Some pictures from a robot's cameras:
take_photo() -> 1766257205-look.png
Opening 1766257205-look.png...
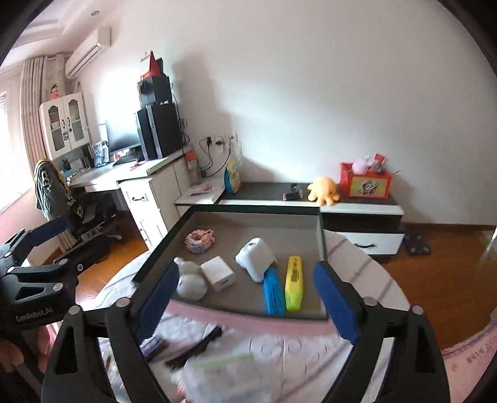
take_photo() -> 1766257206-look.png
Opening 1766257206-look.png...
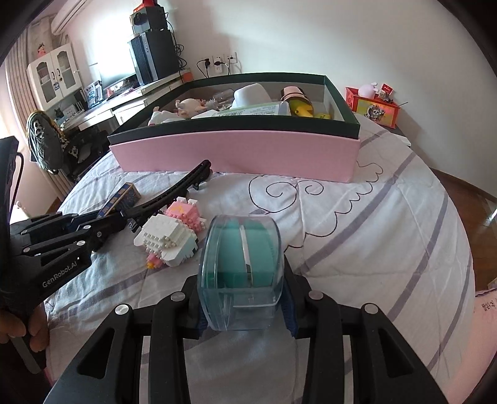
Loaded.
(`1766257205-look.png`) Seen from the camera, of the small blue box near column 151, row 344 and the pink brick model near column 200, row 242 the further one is the pink brick model.
